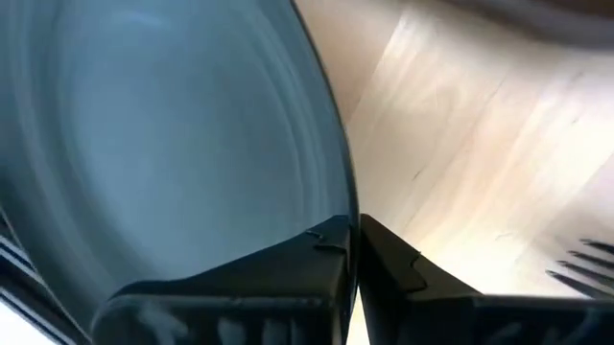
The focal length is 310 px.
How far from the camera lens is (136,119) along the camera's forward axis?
0.165 m

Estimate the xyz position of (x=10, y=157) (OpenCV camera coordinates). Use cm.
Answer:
(-17.8, -1.1, 18.2)

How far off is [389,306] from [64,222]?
209 millimetres

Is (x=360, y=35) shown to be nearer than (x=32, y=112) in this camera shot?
Yes

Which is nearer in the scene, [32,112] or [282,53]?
[282,53]

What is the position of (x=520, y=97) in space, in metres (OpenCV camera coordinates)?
(0.083, -0.031, 0.121)

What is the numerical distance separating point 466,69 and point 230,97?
103 millimetres

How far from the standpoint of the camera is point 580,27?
0.105 m

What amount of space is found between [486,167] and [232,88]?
0.385 ft

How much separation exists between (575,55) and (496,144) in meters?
0.040

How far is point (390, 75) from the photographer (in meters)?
0.133

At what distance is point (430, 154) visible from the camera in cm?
13.6

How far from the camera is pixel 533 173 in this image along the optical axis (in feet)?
0.413

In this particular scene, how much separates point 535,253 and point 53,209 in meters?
0.262

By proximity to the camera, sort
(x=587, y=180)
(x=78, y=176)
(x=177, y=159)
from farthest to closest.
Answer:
1. (x=78, y=176)
2. (x=177, y=159)
3. (x=587, y=180)

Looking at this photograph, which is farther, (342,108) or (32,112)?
(32,112)

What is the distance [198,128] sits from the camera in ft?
0.511

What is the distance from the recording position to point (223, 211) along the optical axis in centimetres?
16.1

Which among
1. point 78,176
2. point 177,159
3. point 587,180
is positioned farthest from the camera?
point 78,176

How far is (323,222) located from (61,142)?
0.589ft

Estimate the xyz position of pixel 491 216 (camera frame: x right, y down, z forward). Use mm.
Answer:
(79, 18, 135)

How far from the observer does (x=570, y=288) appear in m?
0.132

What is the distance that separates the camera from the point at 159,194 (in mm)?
173
